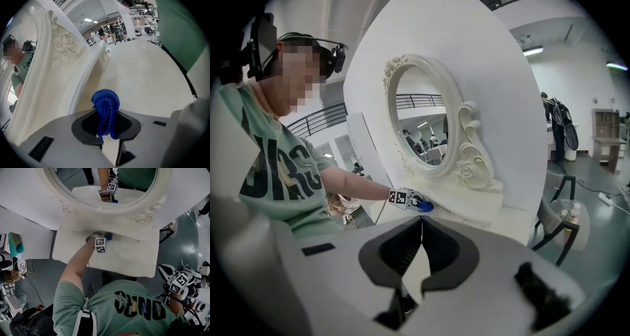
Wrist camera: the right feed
Compare the point at (349, 182) with the cloth at (423, 205): which one is closer to the camera? Answer: point at (349, 182)
I need to know which is nearer the camera, the point at (407, 153) or the point at (375, 148). Answer: point at (407, 153)
From the camera's point of view, is the point at (429, 202) or the point at (400, 161) farther away? Answer: point at (400, 161)
Could you tell me how far apart the point at (429, 202) and the cloth at (423, 205) really are, in millimeters? Leave out the unit. Answer: 34
Not the pixel distance, the real one: how far is the point at (375, 148) from the point at (339, 125), in millimeters? Leave out the unit. Answer: 2770
I'd like to know the distance between the point at (349, 182) and the point at (407, 153). (Unit: millimeters) Leave out the unit. Answer: 428
Find the depth of the point at (339, 125). (Unit: millimeters) Leave out the unit. Answer: 2730
